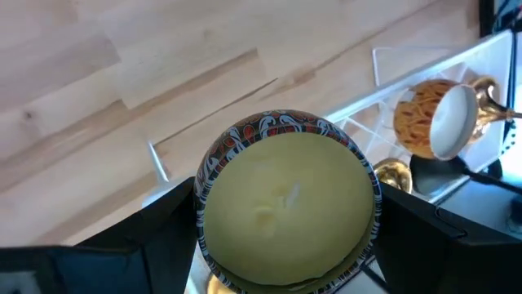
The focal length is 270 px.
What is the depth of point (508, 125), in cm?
56.0
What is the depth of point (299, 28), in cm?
32.3
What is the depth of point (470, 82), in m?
0.25
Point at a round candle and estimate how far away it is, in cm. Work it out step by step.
Location: (289, 207)
Edge pixels: (205, 209), (372, 209)
Span in the image = 372 - 205 = 167 px
Actual span ≈ 5.3 cm
Distance = focal length · actual span / span in the image = 270 · 5.3 / 167 = 8.6 cm
